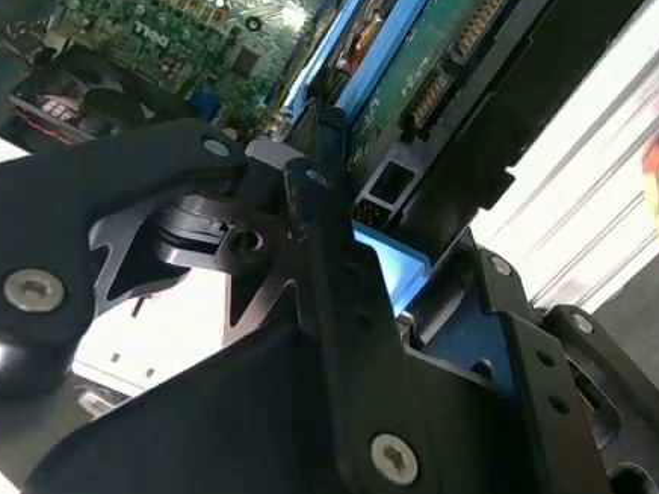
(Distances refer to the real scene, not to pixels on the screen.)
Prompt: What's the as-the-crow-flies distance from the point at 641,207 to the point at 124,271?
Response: about 52.0 cm

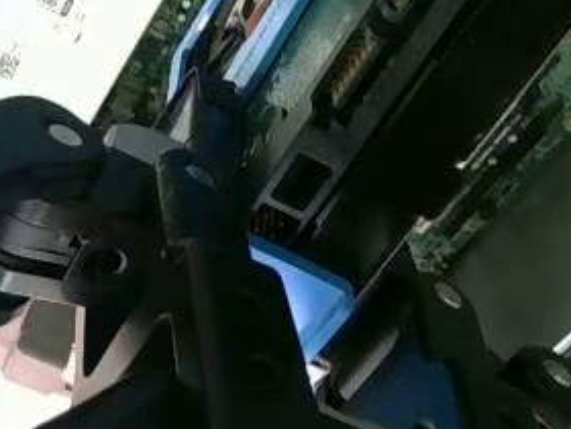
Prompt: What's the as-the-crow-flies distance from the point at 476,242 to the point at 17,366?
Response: about 29.0 cm

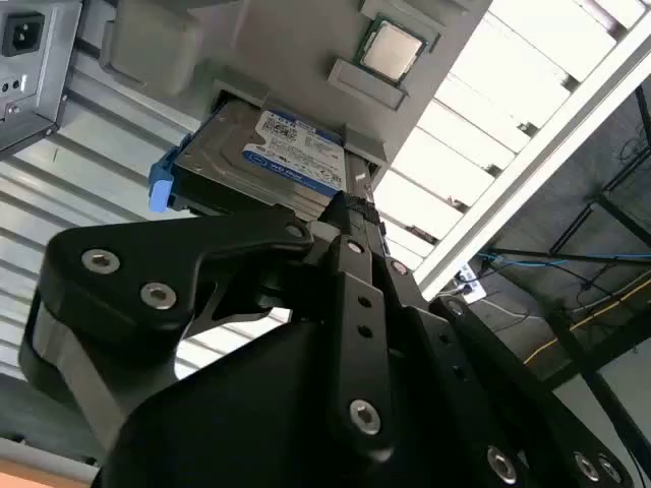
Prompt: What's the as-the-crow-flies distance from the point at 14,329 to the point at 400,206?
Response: about 44.0 cm

